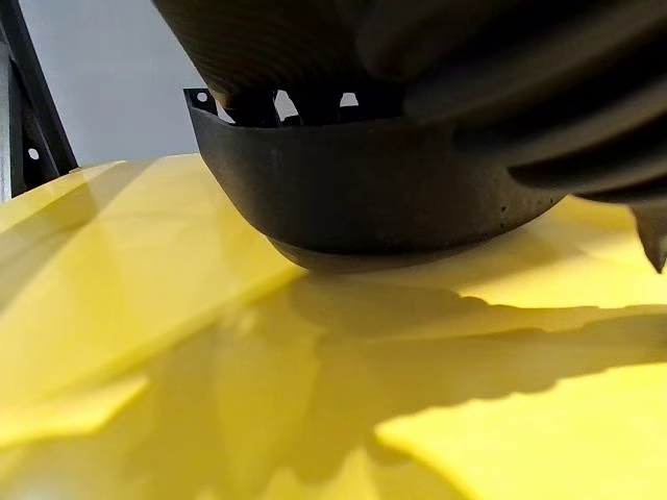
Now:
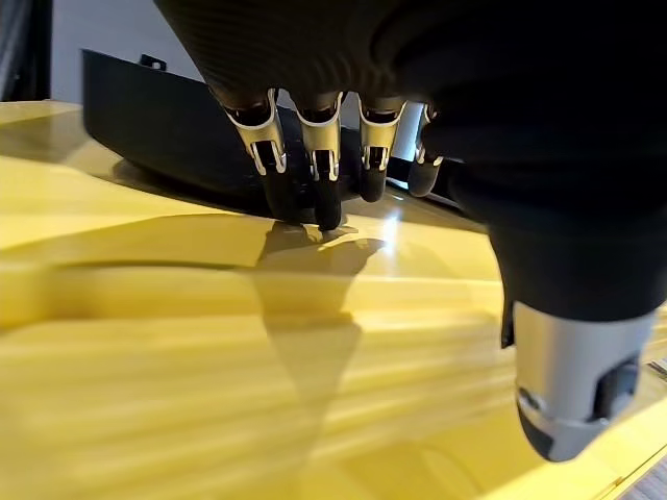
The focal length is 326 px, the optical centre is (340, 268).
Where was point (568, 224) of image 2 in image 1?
on the gripper
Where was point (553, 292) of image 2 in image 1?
on the gripper
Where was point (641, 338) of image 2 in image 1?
out of view
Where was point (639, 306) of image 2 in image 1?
on the gripper
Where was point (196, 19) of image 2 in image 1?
on the gripper
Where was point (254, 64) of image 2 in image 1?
on the gripper
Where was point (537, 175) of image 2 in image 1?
on the gripper
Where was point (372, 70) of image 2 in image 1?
on the gripper
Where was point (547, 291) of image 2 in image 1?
on the gripper
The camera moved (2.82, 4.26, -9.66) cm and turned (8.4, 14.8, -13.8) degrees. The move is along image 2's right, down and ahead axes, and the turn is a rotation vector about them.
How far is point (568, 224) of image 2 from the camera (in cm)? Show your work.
Same point in image 1: it moves with the camera, so can't triangulate
Depth by eye ≈ 5.5 cm
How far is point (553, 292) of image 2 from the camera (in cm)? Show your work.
Same point in image 1: it moves with the camera, so can't triangulate
Depth by eye ≈ 6.6 cm
